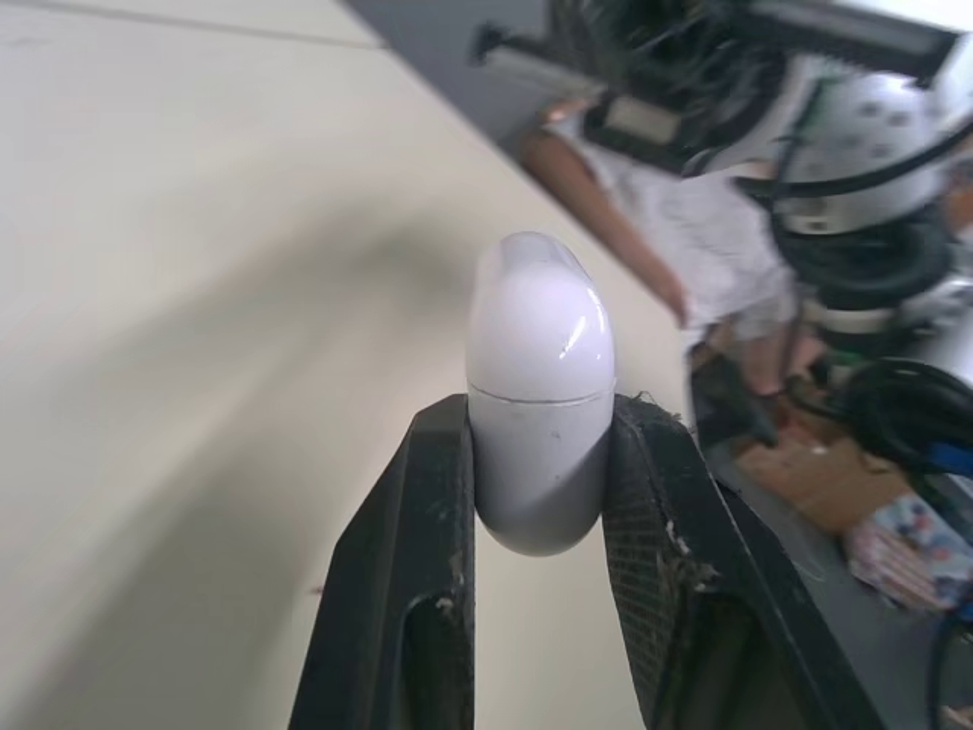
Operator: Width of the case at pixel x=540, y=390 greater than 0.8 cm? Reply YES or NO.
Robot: YES
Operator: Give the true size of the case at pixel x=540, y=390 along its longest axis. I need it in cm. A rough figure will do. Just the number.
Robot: 5
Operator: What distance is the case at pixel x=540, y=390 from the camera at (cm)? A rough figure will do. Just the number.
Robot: 7
